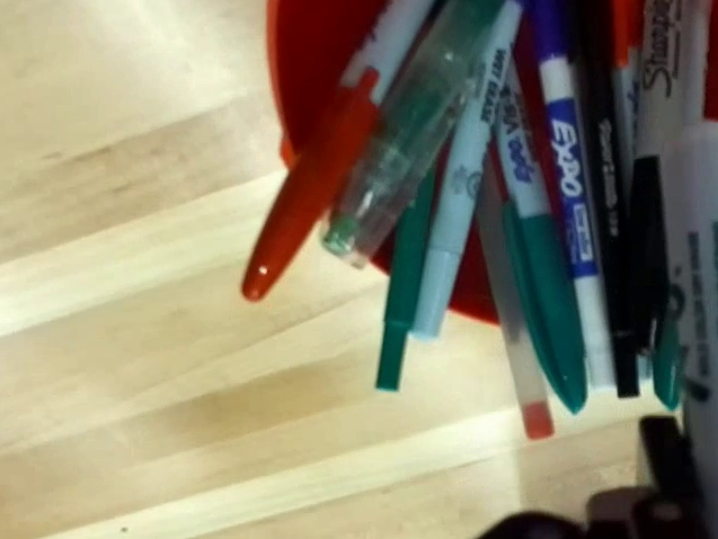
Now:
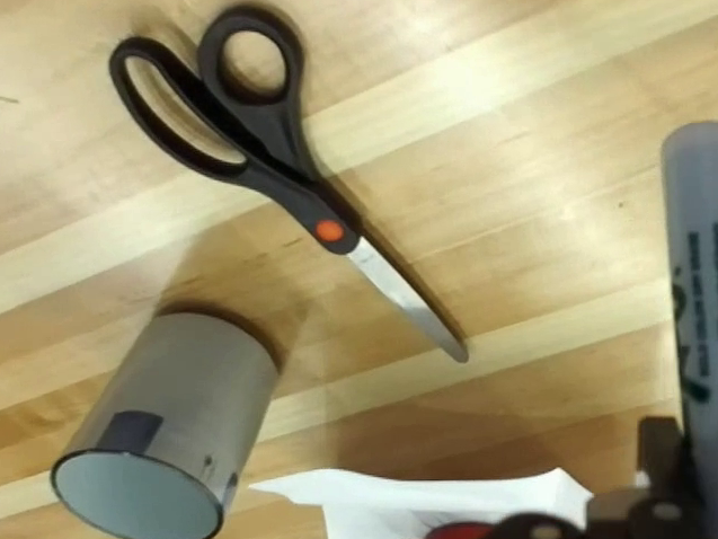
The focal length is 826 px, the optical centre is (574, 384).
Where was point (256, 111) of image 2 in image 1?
out of view
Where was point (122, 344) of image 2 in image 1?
out of view
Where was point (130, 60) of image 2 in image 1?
out of view
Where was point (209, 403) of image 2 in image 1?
out of view
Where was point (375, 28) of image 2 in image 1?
out of view
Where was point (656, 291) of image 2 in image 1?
out of view
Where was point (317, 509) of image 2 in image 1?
out of view
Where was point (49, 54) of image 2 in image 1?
out of view
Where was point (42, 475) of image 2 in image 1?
out of view
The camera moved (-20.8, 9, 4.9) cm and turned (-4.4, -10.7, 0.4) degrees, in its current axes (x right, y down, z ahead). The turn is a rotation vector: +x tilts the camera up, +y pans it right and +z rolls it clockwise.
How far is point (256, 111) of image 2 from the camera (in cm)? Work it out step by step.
Same point in image 1: out of view, so can't triangulate
Depth ≈ 32.2 cm
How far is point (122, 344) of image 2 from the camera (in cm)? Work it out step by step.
Same point in image 1: out of view, so can't triangulate
Depth ≈ 43.1 cm
